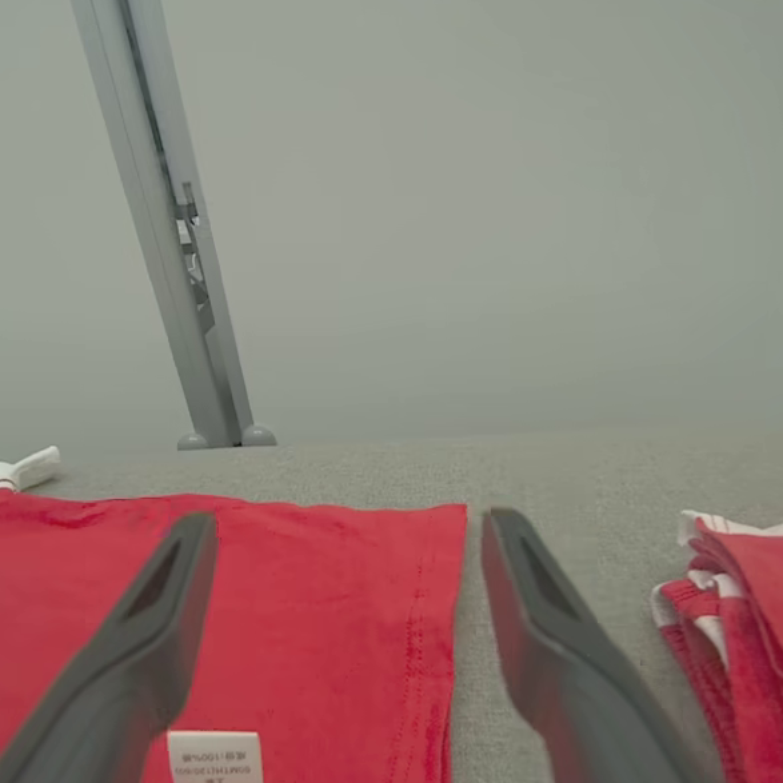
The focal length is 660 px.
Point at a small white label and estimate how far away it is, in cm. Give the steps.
Pixel: (214, 755)
Edges: (174, 776), (262, 776)
Span in the image = 262 − 174 = 88 px
True span ≈ 2.5 cm
Depth = focal length × true span ÷ span in the image = 660 × 2.5 ÷ 88 = 18.8 cm
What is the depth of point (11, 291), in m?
0.70
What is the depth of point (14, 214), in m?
0.66
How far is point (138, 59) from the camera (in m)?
0.58
